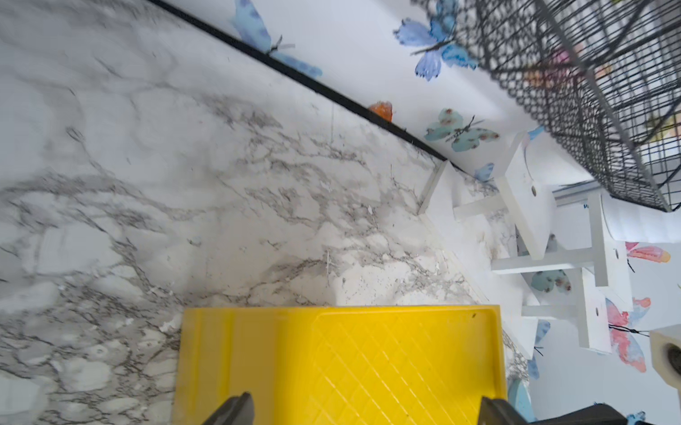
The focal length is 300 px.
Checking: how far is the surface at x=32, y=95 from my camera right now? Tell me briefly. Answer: It's about 11 inches away.
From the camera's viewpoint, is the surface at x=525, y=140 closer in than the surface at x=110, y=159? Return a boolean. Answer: false
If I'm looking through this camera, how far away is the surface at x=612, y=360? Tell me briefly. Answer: Close to 24 inches.
